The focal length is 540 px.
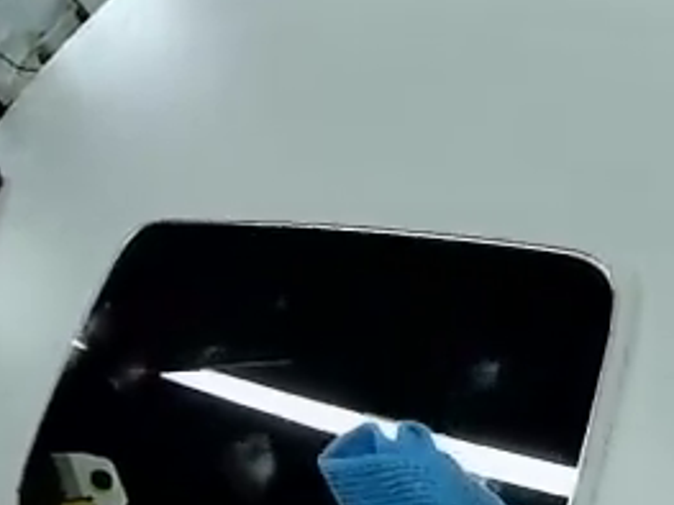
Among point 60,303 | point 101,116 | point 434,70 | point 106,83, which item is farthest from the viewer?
point 106,83

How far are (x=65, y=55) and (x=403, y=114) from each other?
2.301ft

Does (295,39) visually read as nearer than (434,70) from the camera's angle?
No

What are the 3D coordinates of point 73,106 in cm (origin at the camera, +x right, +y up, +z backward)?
(-27.3, 16.2, -49.8)

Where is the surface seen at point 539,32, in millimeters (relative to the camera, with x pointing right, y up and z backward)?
(95, 116, -245)

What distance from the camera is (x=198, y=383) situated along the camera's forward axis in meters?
0.19

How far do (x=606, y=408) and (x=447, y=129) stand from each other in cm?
13.6

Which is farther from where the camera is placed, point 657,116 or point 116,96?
point 116,96

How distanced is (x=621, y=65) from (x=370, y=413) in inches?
7.28

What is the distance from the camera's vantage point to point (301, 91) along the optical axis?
29.1 cm

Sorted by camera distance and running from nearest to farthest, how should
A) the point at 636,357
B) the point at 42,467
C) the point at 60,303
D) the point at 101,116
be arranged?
1. the point at 636,357
2. the point at 42,467
3. the point at 60,303
4. the point at 101,116

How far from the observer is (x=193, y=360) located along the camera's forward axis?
7.77 inches

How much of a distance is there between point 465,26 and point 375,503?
0.25 meters

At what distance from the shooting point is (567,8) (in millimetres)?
251

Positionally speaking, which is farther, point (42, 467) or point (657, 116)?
point (42, 467)

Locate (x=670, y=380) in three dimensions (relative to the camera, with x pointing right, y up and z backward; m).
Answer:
(0.089, -0.031, -0.122)

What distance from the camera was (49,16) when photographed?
378.2 centimetres

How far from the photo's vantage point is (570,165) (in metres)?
0.18

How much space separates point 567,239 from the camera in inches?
6.45

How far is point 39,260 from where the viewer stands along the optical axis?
0.33 metres

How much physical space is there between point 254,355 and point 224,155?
136 mm

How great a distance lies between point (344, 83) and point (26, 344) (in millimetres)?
228

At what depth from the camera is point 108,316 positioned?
241 mm
